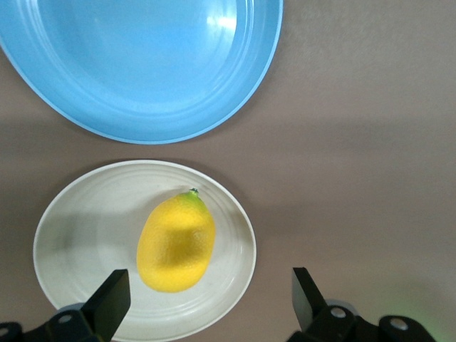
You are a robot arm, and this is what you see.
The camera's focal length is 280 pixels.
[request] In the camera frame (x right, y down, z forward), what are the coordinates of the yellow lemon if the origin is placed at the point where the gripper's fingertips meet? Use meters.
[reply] (-0.030, -0.007, 0.044)
